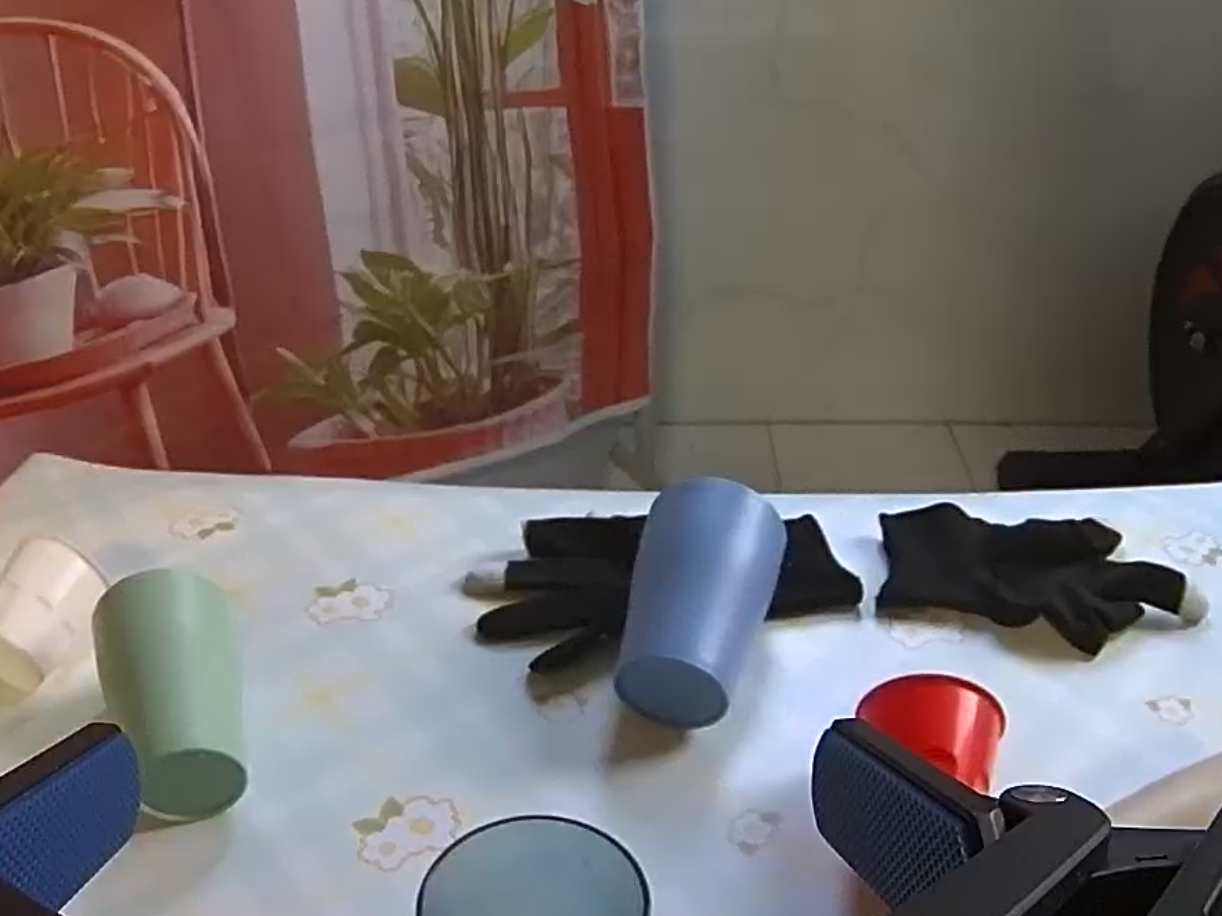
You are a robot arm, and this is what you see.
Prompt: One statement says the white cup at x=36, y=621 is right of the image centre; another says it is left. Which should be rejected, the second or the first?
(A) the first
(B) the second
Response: A

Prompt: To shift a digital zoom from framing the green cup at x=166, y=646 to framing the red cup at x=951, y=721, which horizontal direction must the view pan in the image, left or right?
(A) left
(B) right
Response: B

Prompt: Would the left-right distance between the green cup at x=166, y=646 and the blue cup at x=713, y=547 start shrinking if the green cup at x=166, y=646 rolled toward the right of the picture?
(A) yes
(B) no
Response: A

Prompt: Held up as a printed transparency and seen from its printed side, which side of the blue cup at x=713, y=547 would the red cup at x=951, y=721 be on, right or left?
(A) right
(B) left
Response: A

